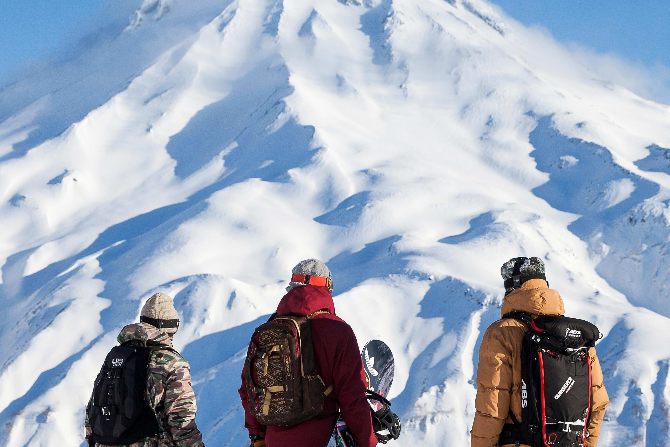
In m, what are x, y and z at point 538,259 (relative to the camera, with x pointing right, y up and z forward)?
(1.35, -0.25, 5.47)

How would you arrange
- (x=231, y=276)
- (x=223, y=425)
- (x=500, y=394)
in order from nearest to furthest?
(x=500, y=394)
(x=223, y=425)
(x=231, y=276)

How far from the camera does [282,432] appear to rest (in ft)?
18.2

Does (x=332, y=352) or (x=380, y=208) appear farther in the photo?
(x=380, y=208)

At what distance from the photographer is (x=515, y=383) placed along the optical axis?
5004 mm

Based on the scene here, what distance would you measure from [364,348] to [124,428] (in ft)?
6.06

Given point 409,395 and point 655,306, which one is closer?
point 409,395

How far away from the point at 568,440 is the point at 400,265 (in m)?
66.2

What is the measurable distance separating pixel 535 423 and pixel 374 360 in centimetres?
156

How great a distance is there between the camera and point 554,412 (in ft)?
16.0

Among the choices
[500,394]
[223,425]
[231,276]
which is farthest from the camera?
[231,276]

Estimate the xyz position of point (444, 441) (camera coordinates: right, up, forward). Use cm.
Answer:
(856, -1709, 6303)

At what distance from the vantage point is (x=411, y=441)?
63.3m

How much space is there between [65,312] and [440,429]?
114 ft

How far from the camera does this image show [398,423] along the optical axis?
5.77m

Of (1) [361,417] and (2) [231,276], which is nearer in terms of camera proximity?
(1) [361,417]

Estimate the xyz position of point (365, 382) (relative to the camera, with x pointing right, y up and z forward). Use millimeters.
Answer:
(206, -1087, 5494)

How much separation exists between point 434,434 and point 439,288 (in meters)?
12.1

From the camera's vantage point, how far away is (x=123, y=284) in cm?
7271

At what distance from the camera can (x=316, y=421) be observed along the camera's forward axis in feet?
18.1

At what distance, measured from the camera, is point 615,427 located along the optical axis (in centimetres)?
6545

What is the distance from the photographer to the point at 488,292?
66.2 metres

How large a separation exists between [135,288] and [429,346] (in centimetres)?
2601
